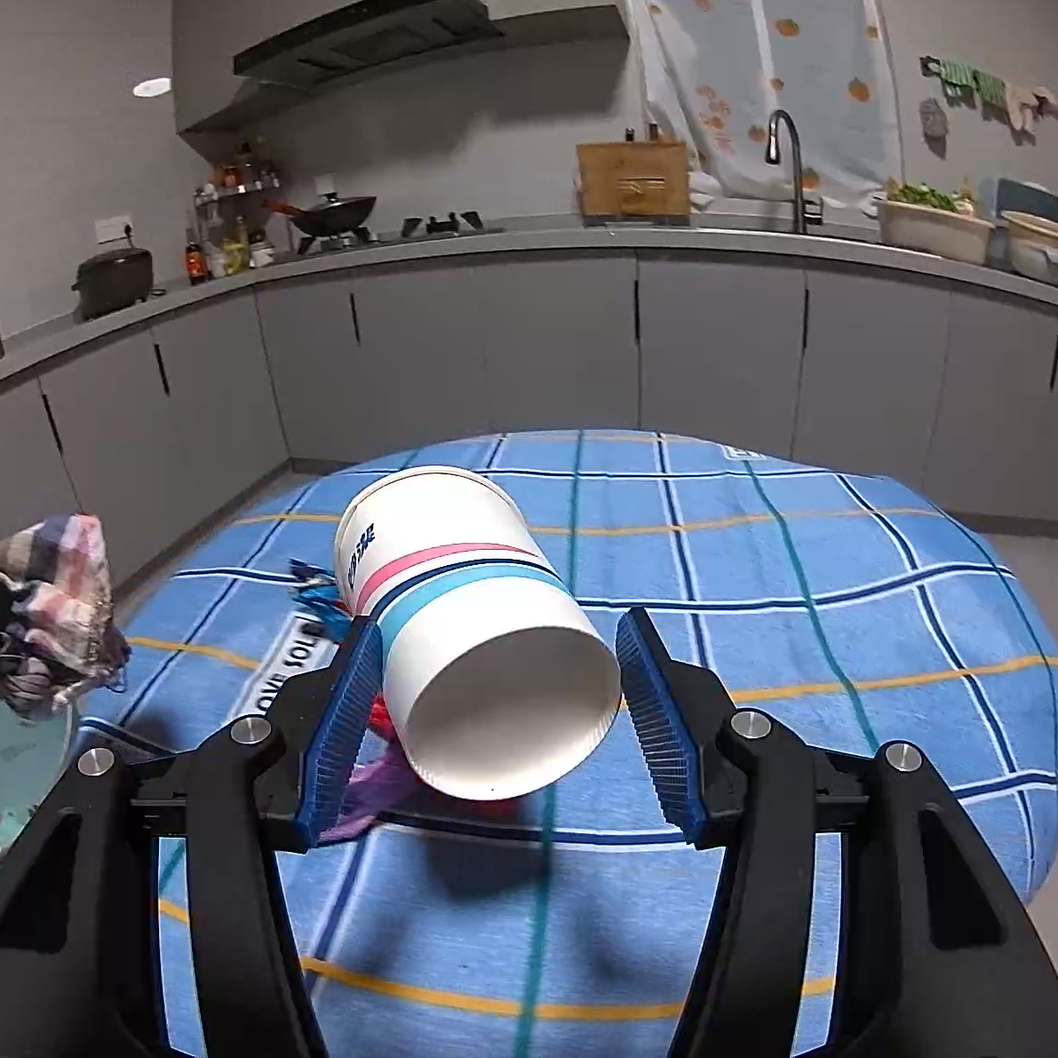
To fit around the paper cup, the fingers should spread 0.044 meters.
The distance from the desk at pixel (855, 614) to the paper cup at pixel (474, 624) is 0.287 meters.
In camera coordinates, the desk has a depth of 0.276 meters.
